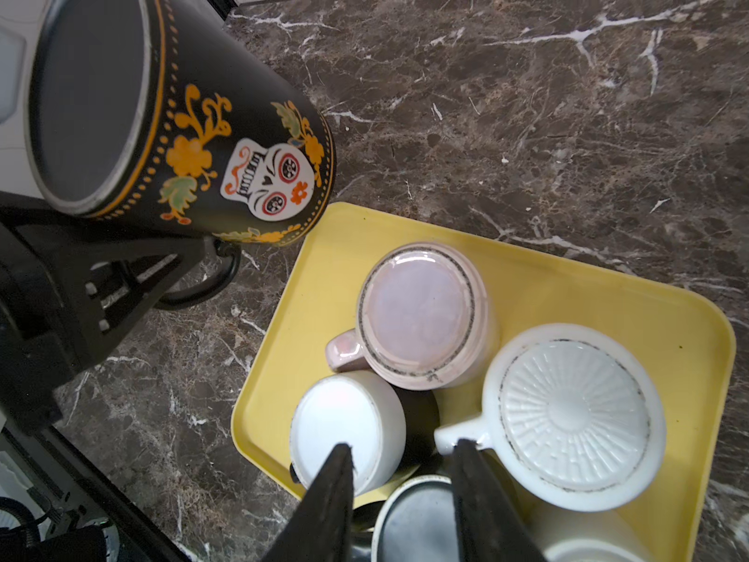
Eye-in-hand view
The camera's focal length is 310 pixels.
Input: In photo terms, if a rope tied to the yellow tray at pixel 670,326 is pulled leftwards, does the yellow tray at pixel 670,326 move away from the centre or toward the centre? Answer in JSON.
Output: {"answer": "toward the centre"}
Input: Suppose two copies of the black mug at pixel 174,139 slid sideways at the same speed in opposite directions. Which way, left or right, is the one that exits the photo last going? Answer in JSON.
Output: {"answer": "right"}
Input: If the arm is centered on the white mug at pixel 423,336 and needs to be centered on the black mug at pixel 174,139, does it move left or right in the camera view? Answer in JSON.
Output: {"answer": "left"}
